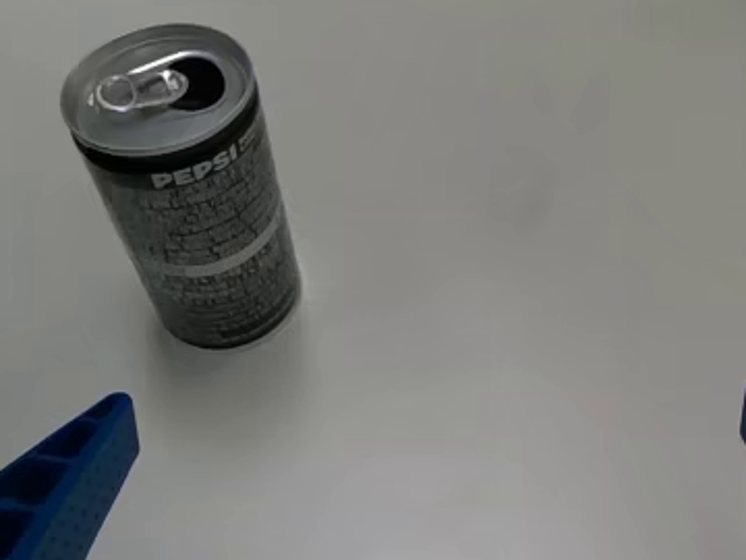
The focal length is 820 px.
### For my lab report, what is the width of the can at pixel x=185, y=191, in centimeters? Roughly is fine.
5 centimeters.

